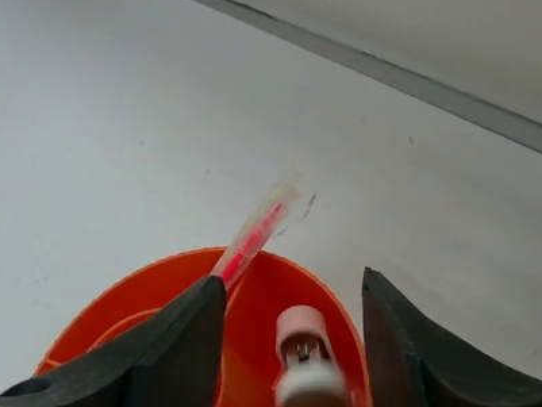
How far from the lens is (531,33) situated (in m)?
0.317

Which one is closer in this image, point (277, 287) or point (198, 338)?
point (198, 338)

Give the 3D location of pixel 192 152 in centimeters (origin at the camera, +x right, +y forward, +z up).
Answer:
(-6.3, 44.6, 4.2)

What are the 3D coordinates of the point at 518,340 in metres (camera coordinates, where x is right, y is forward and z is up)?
(0.128, 0.265, -0.071)

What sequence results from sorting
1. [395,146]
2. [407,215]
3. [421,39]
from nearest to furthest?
[407,215] → [395,146] → [421,39]

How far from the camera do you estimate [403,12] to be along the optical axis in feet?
1.312

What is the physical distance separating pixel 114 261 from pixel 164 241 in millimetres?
40

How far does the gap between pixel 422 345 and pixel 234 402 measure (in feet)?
0.382

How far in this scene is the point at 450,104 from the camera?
0.394 m

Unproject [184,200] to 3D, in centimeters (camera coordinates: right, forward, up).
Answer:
(-6.5, 41.3, 0.2)

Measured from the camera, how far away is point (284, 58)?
488 millimetres

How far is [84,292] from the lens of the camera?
0.387 metres

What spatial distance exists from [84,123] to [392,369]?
487mm

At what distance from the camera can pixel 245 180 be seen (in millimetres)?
405

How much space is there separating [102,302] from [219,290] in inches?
5.18

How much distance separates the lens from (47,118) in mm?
554

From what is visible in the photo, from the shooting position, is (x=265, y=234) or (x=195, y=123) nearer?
(x=265, y=234)

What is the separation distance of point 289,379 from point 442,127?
24.8 centimetres

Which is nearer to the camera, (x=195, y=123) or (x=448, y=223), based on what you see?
(x=448, y=223)

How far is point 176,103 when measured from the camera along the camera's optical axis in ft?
1.633

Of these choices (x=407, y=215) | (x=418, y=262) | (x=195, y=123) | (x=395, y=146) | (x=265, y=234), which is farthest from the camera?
(x=195, y=123)

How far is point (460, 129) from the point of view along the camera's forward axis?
1.205 ft

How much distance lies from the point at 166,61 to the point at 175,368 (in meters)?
0.491
